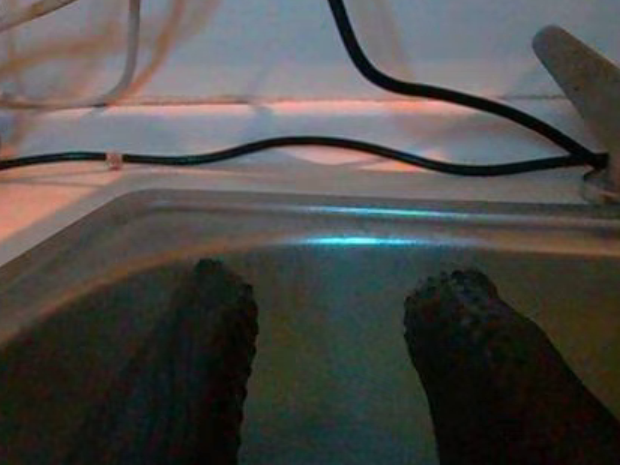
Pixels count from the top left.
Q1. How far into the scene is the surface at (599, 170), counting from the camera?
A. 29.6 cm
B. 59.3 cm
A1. A

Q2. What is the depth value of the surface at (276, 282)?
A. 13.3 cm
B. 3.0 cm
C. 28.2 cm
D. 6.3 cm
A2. C

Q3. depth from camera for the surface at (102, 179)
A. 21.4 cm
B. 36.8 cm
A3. B

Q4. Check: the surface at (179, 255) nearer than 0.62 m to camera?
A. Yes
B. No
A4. A

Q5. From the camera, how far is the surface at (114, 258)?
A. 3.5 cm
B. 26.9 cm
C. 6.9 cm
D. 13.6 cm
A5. B

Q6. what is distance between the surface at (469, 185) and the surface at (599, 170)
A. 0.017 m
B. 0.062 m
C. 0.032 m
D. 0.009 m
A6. B

